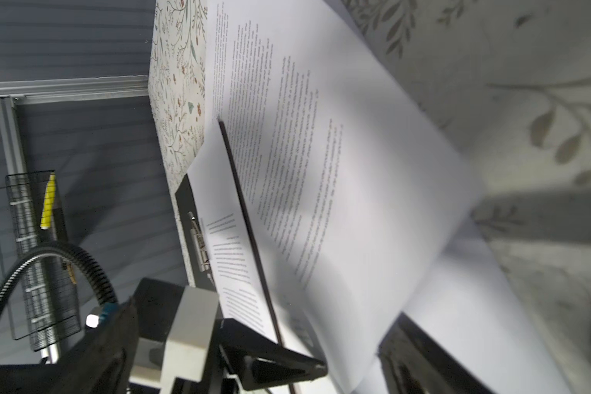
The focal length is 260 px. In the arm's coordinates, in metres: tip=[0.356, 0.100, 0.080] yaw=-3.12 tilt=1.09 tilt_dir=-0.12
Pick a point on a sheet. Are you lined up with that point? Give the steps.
Sheet: at (360, 190)
Going straight down, the gripper lands at: (386, 255)
Offset right in the image ≈ -0.018 m
Offset up in the image ≈ 0.025 m
Image right, in the arm's axes = (cos(yaw), sin(yaw)) = (cos(-3.12), sin(-3.12)) = (-1.000, -0.022)
Image up, in the arm's axes = (-sin(yaw), cos(yaw)) = (0.022, -1.000)
Move = offset right × image right + offset up × image up = -0.018 × (-1.000, -0.022) + 0.025 × (0.022, -1.000) = (0.019, -0.025) m
New position = tip + move = (0.356, 0.100) + (0.019, -0.025) = (0.375, 0.075) m
Distance to move = √(0.019² + (-0.025)²) = 0.031 m
Lined up (within 0.02 m)? 0.031 ≥ 0.02, so no
